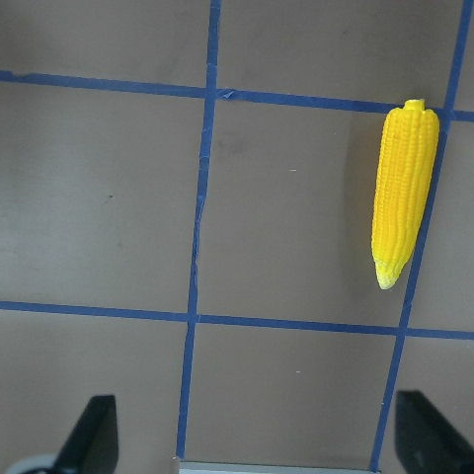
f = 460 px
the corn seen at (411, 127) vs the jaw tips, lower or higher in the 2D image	higher
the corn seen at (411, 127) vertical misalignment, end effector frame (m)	0.130 up
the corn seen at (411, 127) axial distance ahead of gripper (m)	0.267
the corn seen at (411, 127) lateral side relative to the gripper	right
